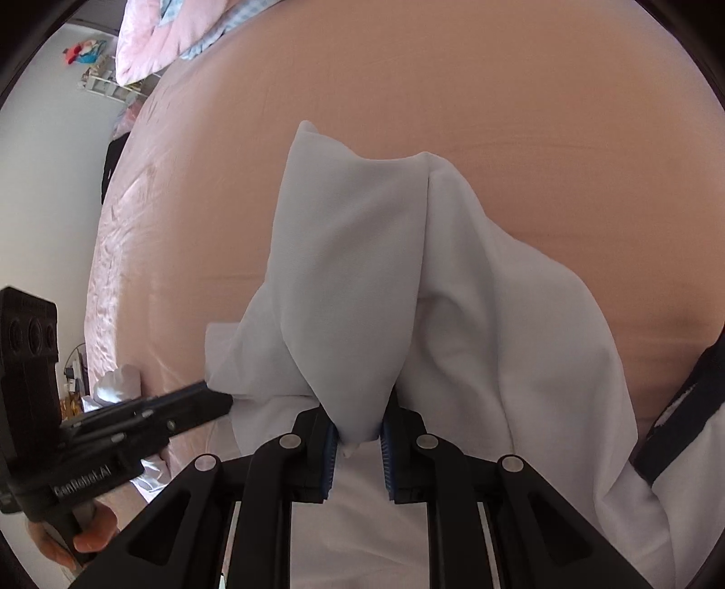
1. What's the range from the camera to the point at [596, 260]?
Approximately 8.9 cm.
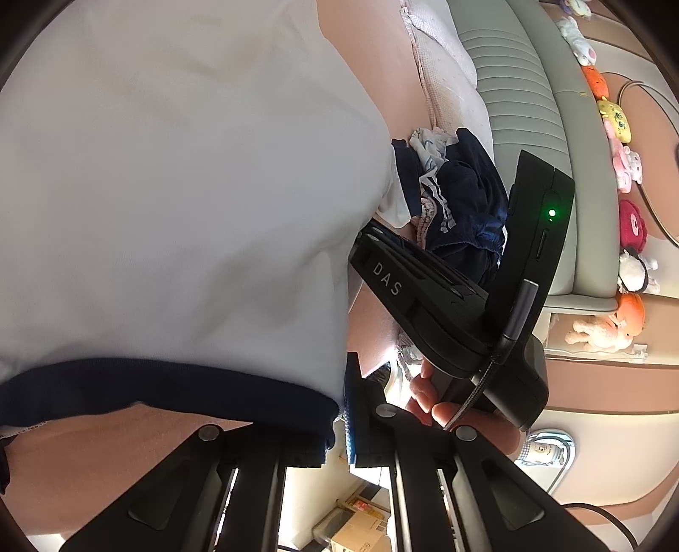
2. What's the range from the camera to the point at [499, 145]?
Approximately 62.1 cm.
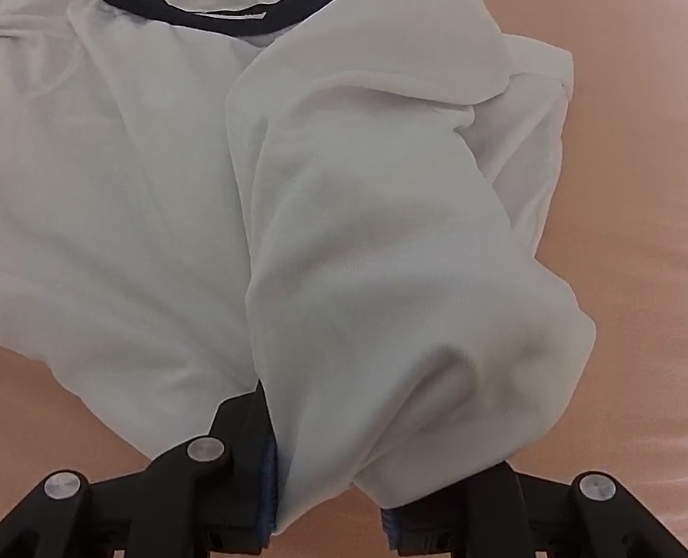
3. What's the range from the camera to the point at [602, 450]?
Approximately 13.9 cm.
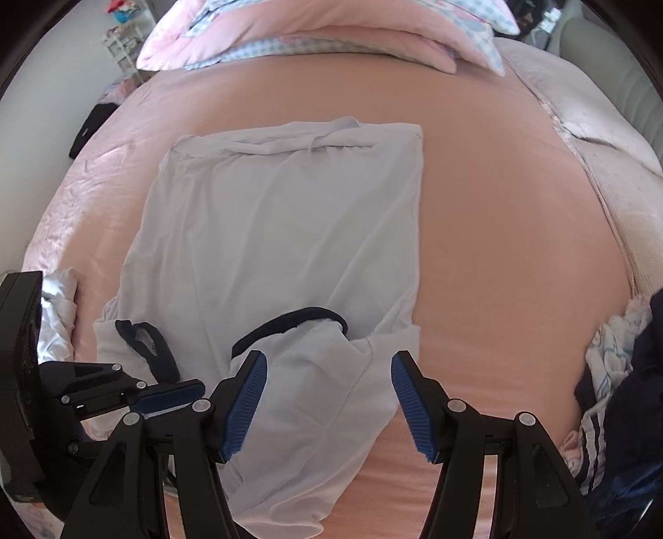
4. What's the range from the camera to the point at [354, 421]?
Approximately 14.3 cm.
